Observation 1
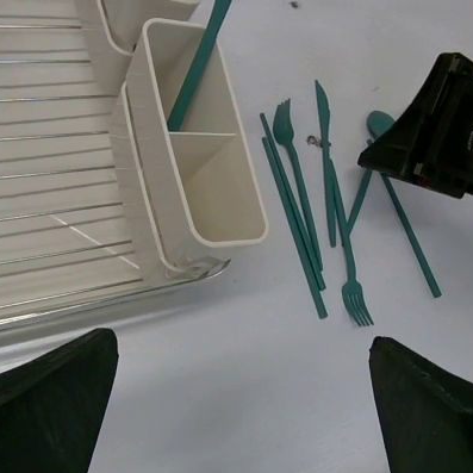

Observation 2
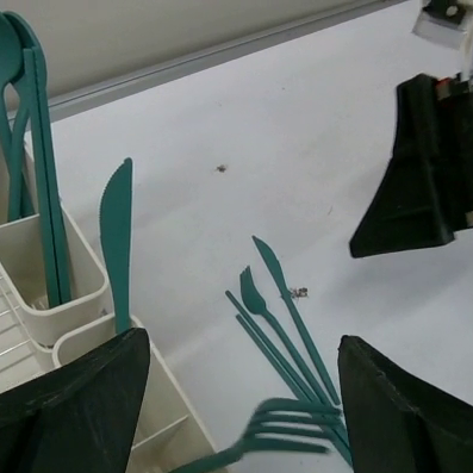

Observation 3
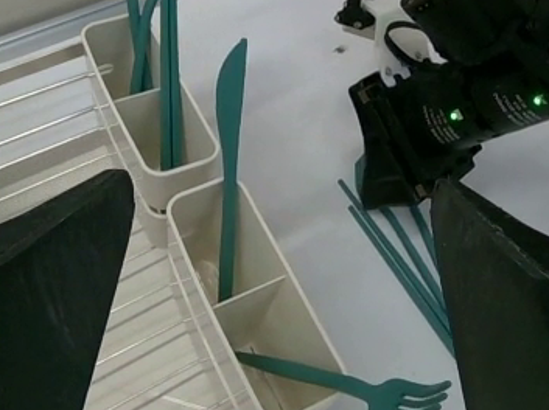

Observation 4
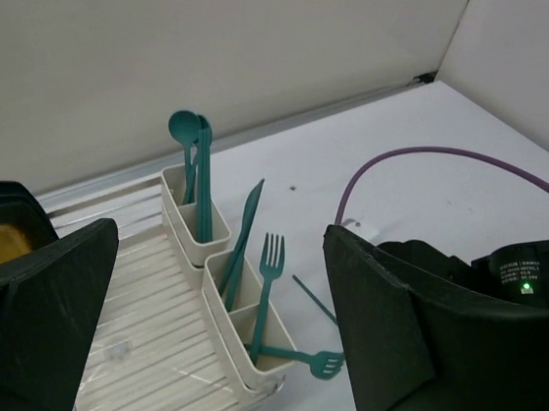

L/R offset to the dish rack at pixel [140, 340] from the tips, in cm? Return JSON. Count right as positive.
{"right_cm": -11.5}
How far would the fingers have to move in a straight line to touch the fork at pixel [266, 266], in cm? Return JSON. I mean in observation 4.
{"answer_cm": 23.0}
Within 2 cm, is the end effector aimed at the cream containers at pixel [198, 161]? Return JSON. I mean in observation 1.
{"answer": false}
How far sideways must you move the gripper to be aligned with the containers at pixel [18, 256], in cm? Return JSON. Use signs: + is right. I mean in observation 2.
{"right_cm": -13.6}
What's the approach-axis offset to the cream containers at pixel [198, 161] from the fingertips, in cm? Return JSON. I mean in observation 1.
{"answer_cm": 15.3}
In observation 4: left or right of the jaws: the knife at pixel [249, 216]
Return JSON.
{"answer": "right"}
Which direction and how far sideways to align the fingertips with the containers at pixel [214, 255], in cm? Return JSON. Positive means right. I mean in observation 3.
{"right_cm": -5.0}
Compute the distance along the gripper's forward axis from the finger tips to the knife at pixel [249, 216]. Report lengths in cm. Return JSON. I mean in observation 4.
{"answer_cm": 14.0}
